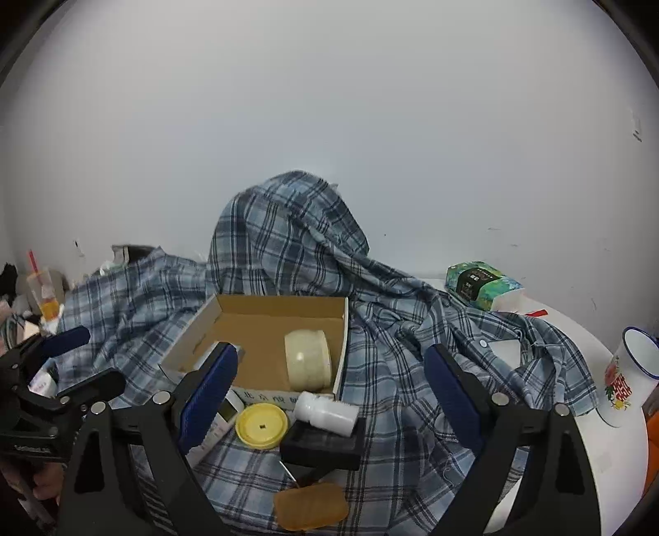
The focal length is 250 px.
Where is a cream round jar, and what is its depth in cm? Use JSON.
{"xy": [309, 358], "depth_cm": 25.1}
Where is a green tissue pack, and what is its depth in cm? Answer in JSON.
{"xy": [482, 284], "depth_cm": 37.5}
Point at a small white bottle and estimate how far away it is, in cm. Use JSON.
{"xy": [327, 412], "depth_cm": 20.4}
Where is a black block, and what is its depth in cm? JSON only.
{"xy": [321, 447], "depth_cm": 17.6}
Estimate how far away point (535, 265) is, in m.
0.477
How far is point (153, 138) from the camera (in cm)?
44.8
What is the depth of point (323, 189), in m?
0.371
